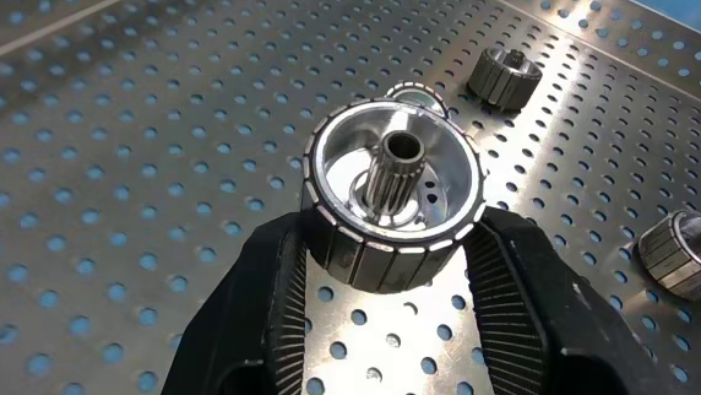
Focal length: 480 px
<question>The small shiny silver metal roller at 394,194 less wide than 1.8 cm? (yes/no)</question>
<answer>No.</answer>
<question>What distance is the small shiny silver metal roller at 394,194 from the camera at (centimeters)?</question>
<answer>Around 9.2 cm.</answer>
